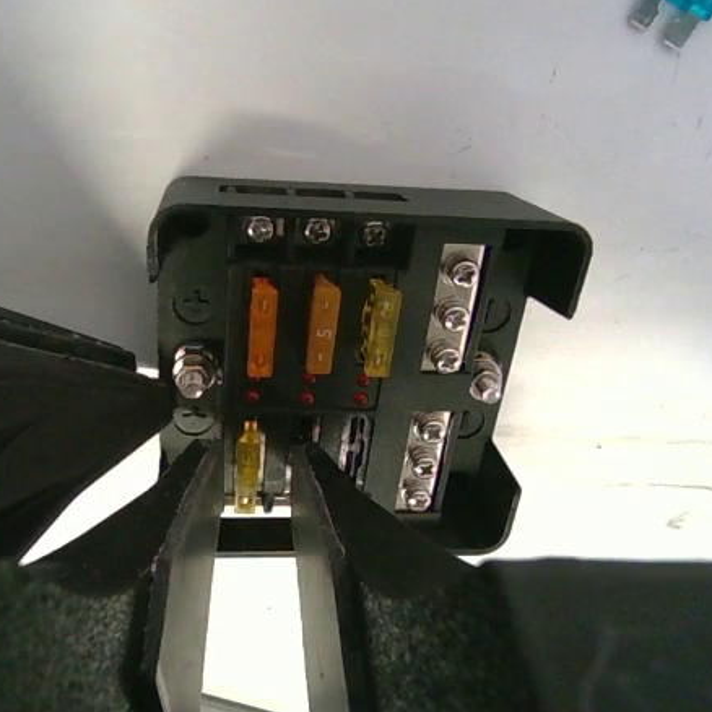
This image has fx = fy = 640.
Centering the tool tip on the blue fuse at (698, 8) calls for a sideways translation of 97 millimeters to the right.
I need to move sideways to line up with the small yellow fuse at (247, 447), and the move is 1 millimeter to the right.
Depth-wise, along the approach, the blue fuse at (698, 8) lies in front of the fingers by 65 millimeters.
